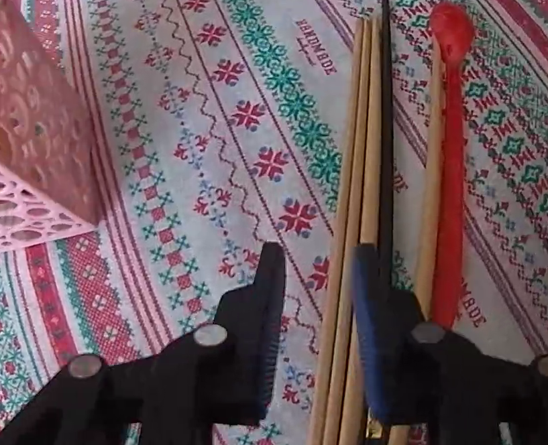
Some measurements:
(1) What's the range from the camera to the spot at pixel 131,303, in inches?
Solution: 6.9in
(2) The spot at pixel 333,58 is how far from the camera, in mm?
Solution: 202mm
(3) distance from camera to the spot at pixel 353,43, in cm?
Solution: 20.3cm
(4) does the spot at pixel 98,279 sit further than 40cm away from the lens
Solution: no
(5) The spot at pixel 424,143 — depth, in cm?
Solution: 18.8cm
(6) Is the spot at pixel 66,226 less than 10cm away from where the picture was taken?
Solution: no
